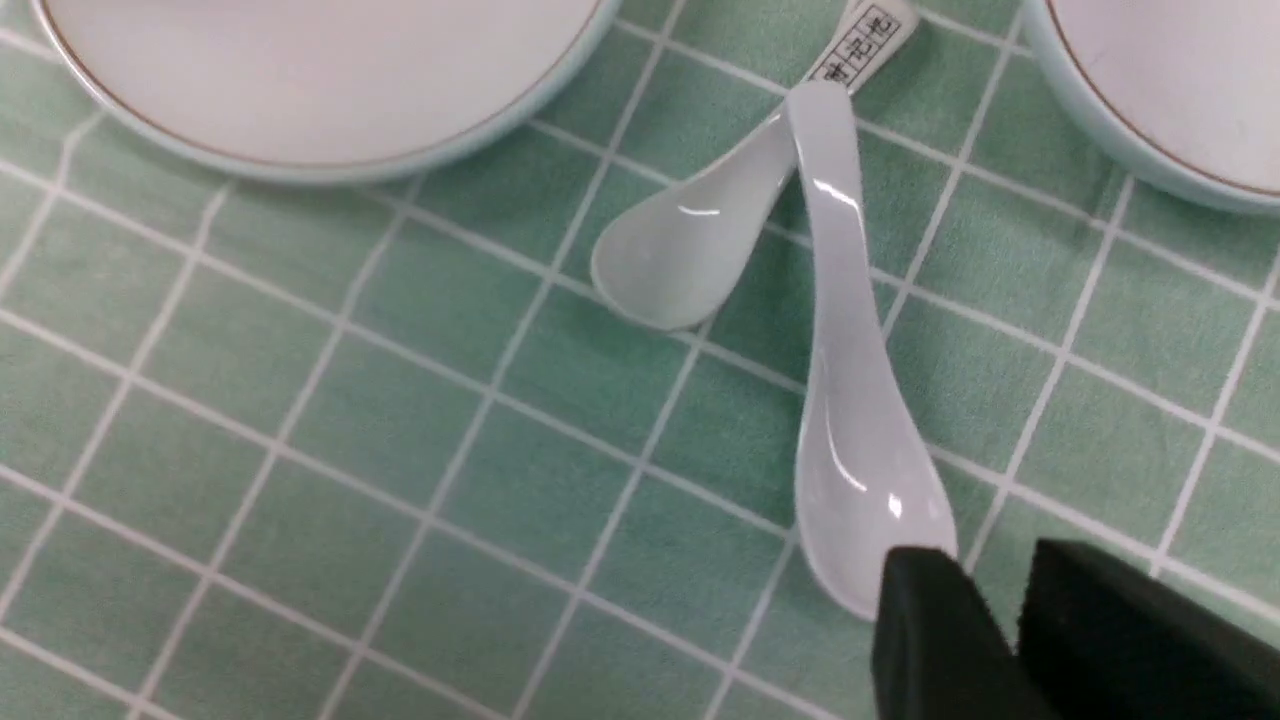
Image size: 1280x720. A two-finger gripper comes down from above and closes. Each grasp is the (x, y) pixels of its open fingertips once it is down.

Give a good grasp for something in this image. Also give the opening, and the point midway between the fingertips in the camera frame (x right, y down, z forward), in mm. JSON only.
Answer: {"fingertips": [[767, 346], [922, 339]], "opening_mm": 44, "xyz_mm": [53, -10, 258]}

